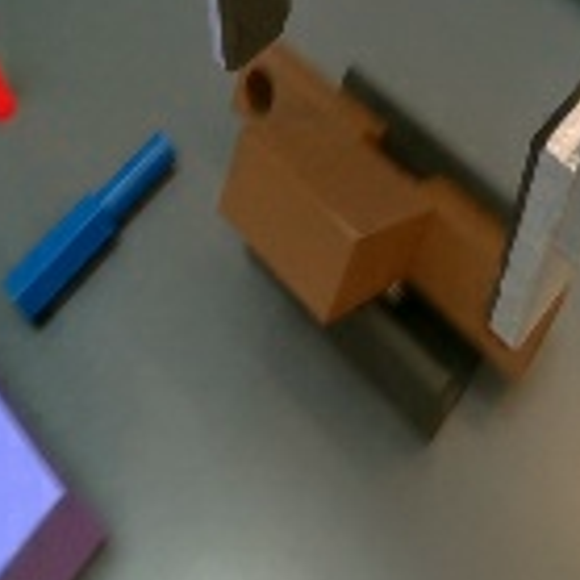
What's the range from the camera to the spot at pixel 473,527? 282 mm.
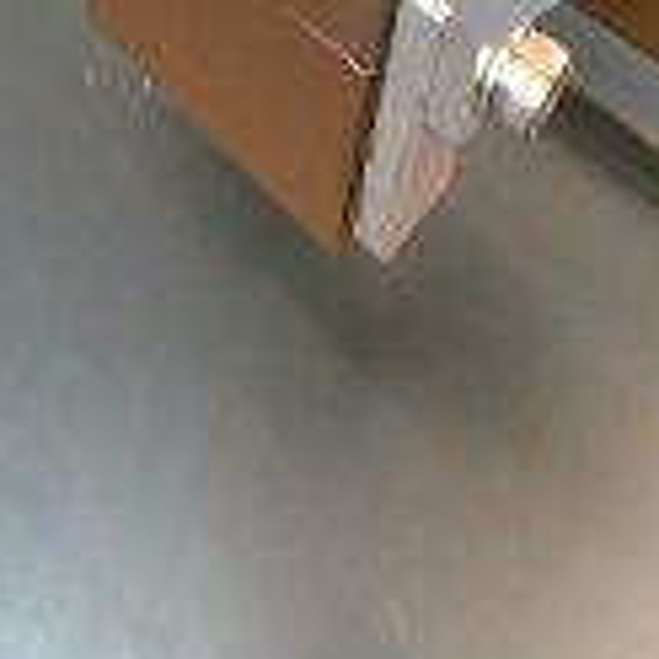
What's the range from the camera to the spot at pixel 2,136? 219 mm.
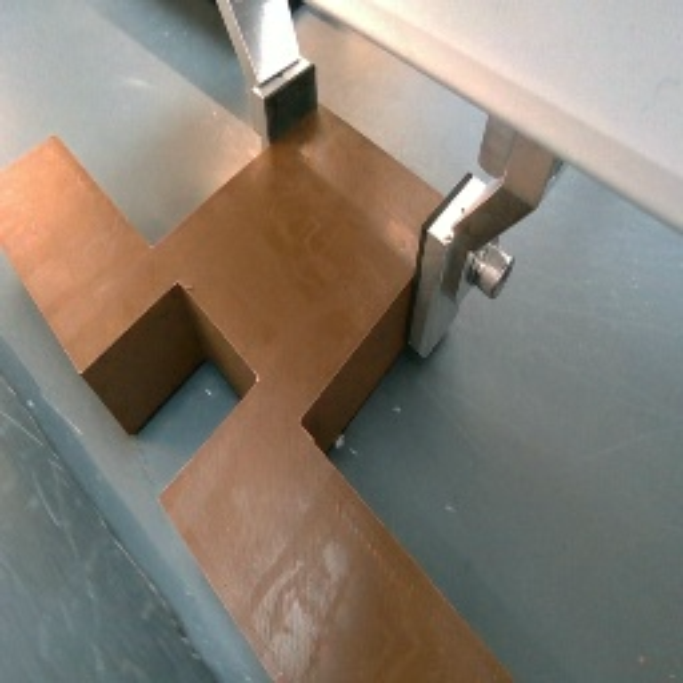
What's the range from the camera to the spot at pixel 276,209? 135 mm.
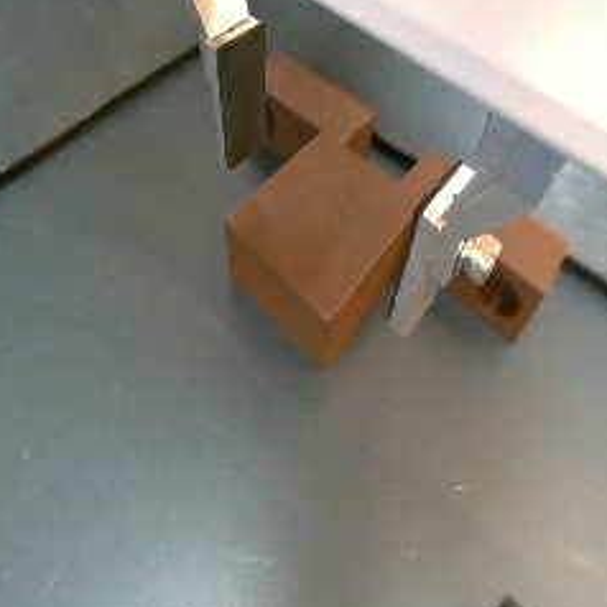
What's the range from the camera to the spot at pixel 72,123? 237 mm.
